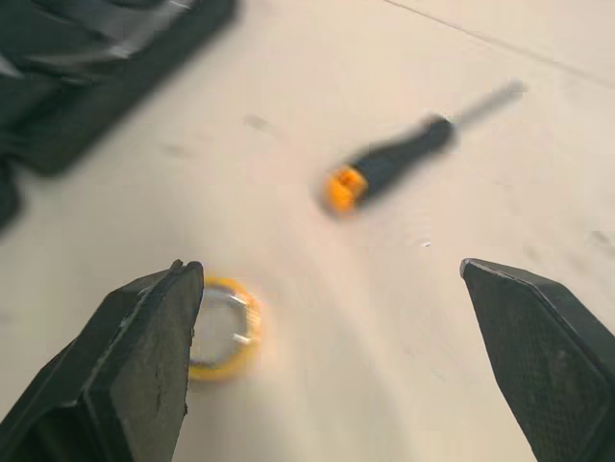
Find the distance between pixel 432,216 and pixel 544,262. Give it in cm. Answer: 6.0
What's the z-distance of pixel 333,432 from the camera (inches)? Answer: 6.2
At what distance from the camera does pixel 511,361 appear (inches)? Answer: 3.0
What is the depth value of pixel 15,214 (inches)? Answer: 7.8
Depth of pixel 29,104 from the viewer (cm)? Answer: 21.3
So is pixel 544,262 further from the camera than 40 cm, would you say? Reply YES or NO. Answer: NO
